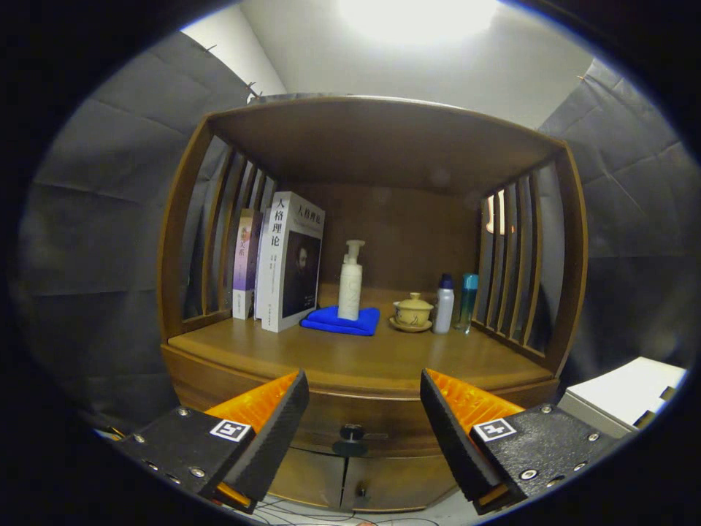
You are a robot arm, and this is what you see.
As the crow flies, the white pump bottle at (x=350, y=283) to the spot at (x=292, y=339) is seven inches.
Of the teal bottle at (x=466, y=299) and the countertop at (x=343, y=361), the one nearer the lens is the countertop.
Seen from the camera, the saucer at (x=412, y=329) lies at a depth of seventeen inches.
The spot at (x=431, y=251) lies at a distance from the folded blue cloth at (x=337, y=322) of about twelve inches.
